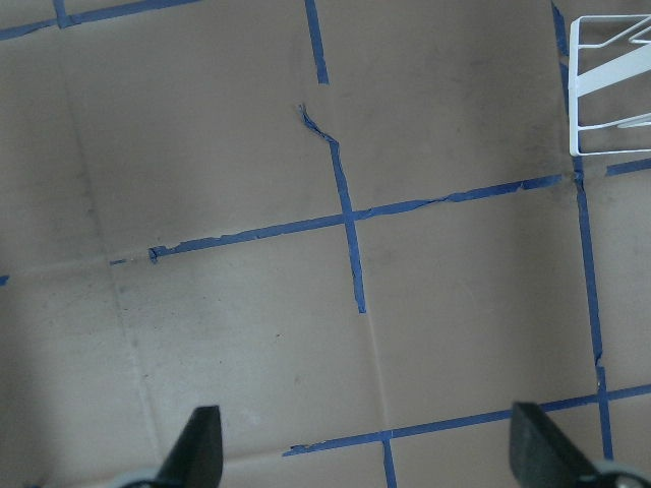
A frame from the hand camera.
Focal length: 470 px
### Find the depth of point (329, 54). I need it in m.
0.464 metres from the camera.

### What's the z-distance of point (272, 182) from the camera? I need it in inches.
It's 18.8 inches away.

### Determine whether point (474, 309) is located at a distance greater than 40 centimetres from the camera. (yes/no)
yes

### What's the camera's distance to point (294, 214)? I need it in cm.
48.2 centimetres from the camera.

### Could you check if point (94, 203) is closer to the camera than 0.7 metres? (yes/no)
yes

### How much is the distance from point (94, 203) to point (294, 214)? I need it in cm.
Roughly 20.5 centimetres in a straight line.

